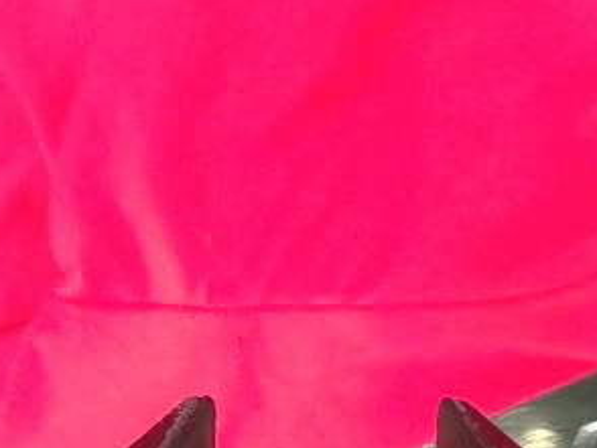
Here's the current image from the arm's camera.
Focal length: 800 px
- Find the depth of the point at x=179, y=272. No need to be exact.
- 224 millimeters
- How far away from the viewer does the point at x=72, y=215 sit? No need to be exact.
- 221 millimeters
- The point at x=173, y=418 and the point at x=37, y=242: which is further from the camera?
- the point at x=37, y=242
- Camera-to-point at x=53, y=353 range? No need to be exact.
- 230 millimeters
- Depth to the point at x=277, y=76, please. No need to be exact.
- 216 millimeters
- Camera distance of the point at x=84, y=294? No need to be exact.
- 226 millimeters
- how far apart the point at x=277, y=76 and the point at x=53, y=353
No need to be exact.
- 102 millimeters
